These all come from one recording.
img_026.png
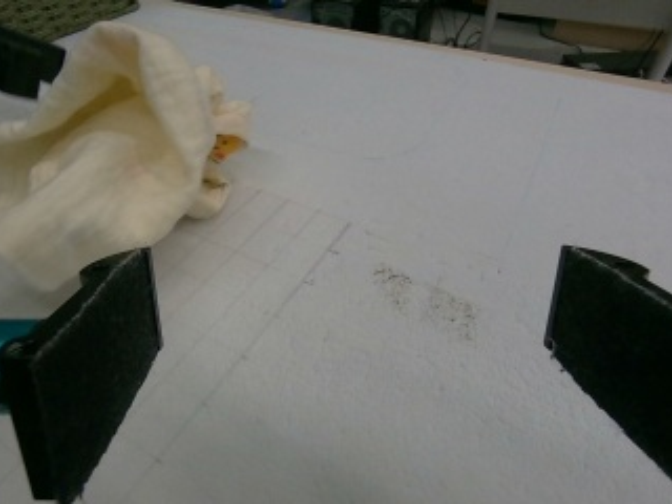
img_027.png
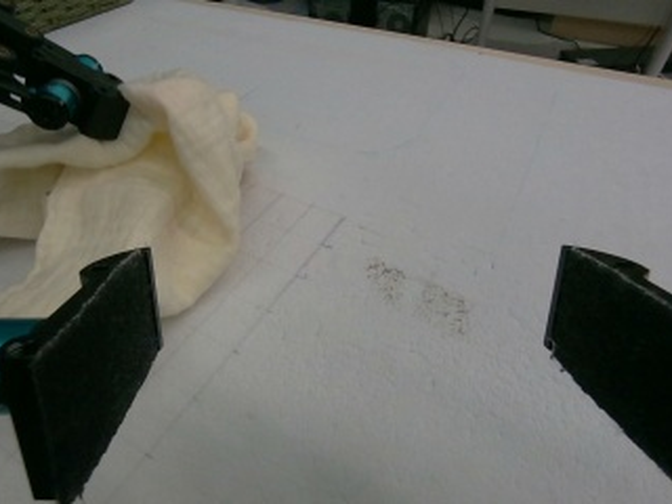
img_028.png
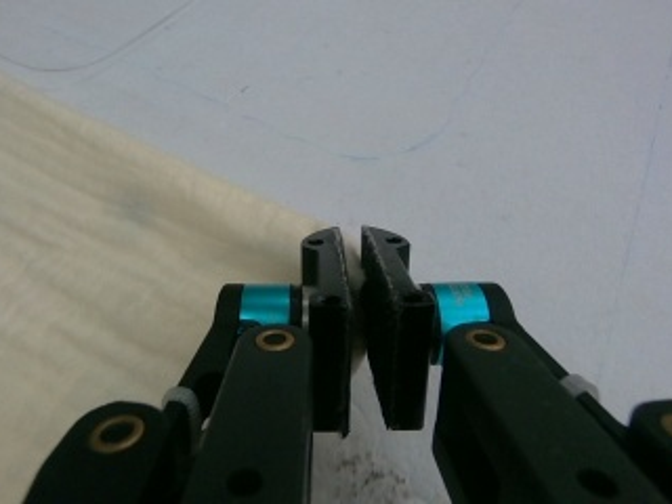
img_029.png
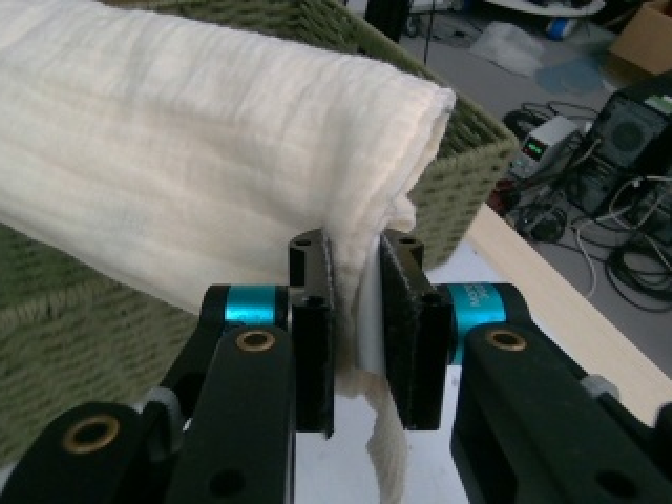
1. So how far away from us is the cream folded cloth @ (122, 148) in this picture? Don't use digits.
one hundred thirty-nine millimetres
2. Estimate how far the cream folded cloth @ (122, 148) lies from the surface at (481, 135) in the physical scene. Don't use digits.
two hundred thirty-three millimetres
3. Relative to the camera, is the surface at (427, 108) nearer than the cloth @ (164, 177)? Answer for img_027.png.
no
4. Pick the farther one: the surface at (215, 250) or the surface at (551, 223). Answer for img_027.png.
the surface at (551, 223)
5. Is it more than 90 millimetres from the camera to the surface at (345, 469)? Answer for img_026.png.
yes
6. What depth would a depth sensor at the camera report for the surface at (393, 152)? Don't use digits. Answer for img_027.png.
two hundred eighty-seven millimetres
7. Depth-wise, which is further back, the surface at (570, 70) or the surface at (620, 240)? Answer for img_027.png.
the surface at (570, 70)
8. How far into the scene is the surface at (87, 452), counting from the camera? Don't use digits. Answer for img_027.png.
sixty-six millimetres
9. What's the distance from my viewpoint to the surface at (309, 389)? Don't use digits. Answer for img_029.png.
seventy-seven millimetres
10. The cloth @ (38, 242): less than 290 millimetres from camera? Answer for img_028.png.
yes
